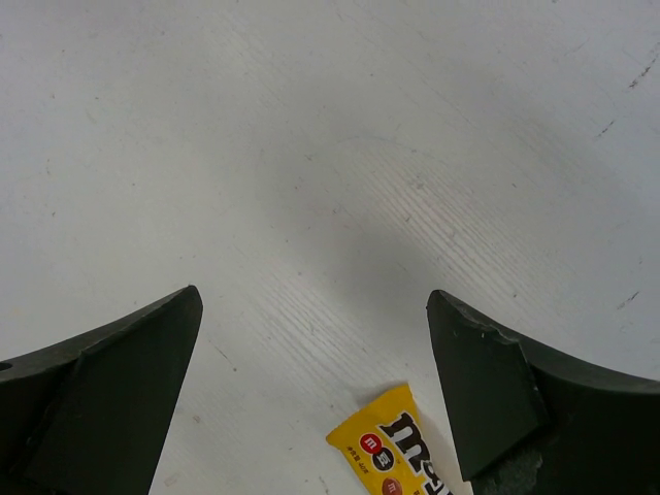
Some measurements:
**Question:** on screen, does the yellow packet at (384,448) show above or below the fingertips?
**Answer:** The yellow packet at (384,448) appears below the fingertips in the image.

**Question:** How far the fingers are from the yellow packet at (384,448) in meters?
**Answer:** About 0.131 m from the yellow packet at (384,448).

